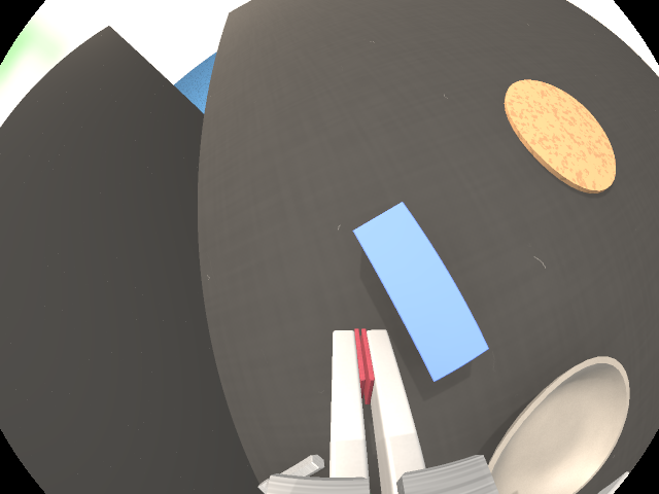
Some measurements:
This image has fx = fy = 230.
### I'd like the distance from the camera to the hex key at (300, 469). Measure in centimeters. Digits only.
7.9

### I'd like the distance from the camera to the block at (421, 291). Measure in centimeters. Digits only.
7.7

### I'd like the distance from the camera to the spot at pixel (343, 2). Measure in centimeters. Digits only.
20.9

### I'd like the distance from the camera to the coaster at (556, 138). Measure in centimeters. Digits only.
8.3

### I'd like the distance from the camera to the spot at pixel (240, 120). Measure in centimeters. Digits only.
17.0

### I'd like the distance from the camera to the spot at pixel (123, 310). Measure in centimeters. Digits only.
30.5

